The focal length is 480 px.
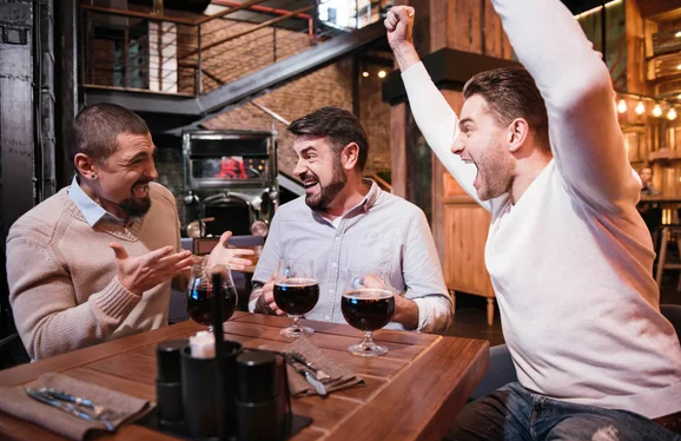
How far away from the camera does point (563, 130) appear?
95 cm

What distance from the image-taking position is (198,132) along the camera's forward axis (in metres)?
8.00

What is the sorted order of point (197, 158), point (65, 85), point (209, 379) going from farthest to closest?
point (197, 158), point (65, 85), point (209, 379)

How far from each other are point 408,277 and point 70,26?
4564mm

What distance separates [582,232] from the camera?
1146 mm

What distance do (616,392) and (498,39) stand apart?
479 centimetres

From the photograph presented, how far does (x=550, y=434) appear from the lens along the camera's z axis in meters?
1.11

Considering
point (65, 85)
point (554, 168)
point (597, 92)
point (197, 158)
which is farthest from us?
point (197, 158)

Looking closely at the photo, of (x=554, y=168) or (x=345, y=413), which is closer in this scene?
(x=345, y=413)

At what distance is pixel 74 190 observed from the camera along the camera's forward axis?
5.48ft

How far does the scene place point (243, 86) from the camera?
822 centimetres

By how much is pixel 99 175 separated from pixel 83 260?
1.02 ft

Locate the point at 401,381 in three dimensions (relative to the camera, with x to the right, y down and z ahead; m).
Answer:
(0.12, 0.32, 0.95)

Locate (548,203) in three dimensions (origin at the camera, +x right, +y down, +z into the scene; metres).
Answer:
(0.52, -0.04, 1.20)

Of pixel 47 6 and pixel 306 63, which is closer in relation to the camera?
pixel 47 6

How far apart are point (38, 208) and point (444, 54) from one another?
391 centimetres

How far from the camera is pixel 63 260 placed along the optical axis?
4.96 feet

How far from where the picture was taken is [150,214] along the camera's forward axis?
1923 millimetres

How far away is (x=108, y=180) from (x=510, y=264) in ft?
4.44

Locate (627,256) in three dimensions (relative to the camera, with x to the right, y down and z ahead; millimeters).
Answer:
(677, 85, 1125)

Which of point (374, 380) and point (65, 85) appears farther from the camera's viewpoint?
point (65, 85)

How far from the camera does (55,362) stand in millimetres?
1052

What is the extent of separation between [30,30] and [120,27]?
6.23 meters
